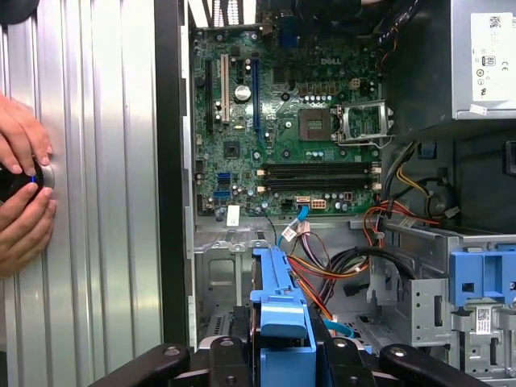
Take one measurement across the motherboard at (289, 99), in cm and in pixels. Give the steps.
Actual span ≈ 22.9 cm
Edge pixels: (289, 35), (291, 213)
Apparent span = √((291 - 289)² + (213 - 35)²) = 178 px
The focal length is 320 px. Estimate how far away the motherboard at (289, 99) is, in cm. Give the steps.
Depth = focal length · actual span / apparent span = 320 · 22.9 / 178 = 41.2 cm
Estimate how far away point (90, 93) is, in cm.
43.0
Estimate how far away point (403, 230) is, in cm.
35.2
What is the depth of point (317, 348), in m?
0.115
